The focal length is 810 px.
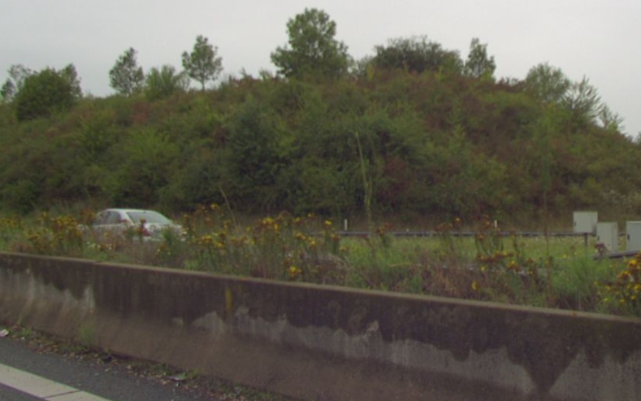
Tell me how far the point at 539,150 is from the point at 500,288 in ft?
184

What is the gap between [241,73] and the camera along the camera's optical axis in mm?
76905

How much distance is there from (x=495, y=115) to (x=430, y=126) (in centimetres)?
768

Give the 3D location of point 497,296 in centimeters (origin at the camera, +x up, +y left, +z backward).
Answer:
(-62, -119, -541)

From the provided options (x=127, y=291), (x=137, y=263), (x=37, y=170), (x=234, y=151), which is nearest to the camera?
(x=127, y=291)

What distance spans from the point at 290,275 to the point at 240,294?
1.44 feet

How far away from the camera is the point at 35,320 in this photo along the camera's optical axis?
893 cm

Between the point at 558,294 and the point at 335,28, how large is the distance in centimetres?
7287

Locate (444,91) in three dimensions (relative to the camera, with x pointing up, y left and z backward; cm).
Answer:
(913, -1071, -6897)

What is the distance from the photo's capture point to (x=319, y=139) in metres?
58.6

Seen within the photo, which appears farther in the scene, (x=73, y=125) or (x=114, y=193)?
(x=73, y=125)

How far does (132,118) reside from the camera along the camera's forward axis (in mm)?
76374

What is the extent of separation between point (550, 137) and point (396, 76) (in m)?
19.9

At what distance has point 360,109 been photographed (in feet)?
222

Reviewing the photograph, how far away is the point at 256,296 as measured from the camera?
6232 millimetres

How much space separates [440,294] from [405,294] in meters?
0.52

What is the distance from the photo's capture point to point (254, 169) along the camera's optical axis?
192ft

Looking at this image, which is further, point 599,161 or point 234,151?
point 599,161

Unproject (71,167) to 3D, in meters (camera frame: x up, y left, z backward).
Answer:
(2.64, 20.24, -67.76)

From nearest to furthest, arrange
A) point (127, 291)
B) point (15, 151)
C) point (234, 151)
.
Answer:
1. point (127, 291)
2. point (234, 151)
3. point (15, 151)

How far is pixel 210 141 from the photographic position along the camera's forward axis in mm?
64555

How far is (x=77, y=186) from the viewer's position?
6620 cm

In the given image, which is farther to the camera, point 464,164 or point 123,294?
point 464,164
